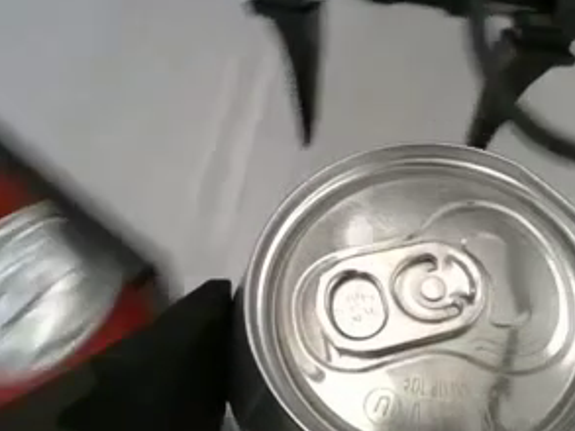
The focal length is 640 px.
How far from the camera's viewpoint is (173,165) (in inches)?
17.14

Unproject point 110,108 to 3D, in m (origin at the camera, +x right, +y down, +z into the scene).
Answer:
(-0.126, -0.077, 0.468)

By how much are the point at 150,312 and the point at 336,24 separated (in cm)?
36.8

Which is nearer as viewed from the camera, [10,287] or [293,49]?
[10,287]

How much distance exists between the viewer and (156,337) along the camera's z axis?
83mm

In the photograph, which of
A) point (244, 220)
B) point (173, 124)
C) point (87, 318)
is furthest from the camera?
point (173, 124)

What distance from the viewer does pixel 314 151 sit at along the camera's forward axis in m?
0.434

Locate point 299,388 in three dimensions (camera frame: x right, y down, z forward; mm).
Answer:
(2, 23, 87)

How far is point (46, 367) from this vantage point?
188mm

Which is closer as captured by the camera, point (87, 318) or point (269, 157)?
point (87, 318)

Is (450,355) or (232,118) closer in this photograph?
(450,355)

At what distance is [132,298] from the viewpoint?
0.636ft

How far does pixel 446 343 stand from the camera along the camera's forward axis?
0.088 metres

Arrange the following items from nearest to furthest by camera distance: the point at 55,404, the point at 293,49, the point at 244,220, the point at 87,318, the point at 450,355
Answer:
the point at 55,404 → the point at 450,355 → the point at 87,318 → the point at 293,49 → the point at 244,220

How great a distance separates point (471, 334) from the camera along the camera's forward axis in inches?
3.47

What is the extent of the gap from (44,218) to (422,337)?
0.153 m

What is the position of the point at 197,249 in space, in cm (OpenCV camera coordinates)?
(-5.4, 2.1, 39.7)

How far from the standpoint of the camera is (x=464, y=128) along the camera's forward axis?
0.438 meters

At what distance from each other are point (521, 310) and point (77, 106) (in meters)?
0.434

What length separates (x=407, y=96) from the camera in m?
0.457

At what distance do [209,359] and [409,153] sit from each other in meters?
0.045

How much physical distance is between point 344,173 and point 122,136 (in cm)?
37.4

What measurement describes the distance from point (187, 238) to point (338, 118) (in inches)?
5.39
